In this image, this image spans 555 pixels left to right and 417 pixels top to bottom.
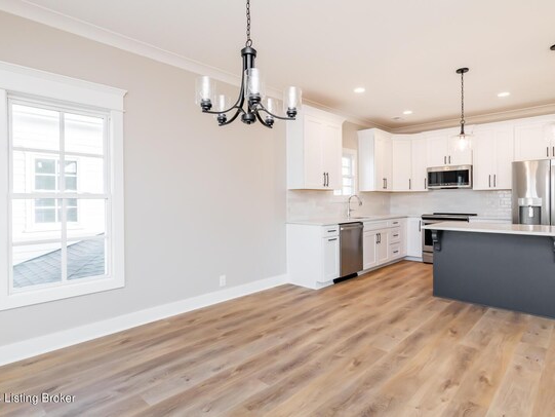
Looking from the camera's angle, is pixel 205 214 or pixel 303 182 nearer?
pixel 205 214

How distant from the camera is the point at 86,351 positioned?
2842mm

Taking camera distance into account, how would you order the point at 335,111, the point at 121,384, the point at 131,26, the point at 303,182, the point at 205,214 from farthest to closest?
the point at 335,111 > the point at 303,182 > the point at 205,214 > the point at 131,26 > the point at 121,384

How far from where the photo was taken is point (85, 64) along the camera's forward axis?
3.06 m

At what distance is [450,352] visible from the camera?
264 cm

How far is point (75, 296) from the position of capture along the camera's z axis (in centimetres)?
302

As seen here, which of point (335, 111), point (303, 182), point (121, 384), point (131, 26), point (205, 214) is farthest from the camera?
point (335, 111)

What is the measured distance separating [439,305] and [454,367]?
1531 mm

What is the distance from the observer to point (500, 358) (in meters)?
2.50

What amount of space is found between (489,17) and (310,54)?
1.69 metres

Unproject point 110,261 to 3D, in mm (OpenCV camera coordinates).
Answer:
(-1602, 508, 3262)

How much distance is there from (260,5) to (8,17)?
6.44 feet

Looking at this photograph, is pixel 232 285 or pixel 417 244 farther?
pixel 417 244

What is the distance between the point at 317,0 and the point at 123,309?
3274mm

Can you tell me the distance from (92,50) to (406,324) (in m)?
3.97

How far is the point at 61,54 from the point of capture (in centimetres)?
293

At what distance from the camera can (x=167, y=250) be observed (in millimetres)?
3619

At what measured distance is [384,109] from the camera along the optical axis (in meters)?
5.72

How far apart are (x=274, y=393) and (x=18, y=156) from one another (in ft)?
8.95

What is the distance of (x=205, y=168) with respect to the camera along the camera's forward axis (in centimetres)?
394

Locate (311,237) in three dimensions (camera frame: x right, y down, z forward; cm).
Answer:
(49, 42, 470)

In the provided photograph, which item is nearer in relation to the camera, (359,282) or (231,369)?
(231,369)

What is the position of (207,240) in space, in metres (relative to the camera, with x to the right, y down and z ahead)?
(-0.82, 0.38, 3.96)
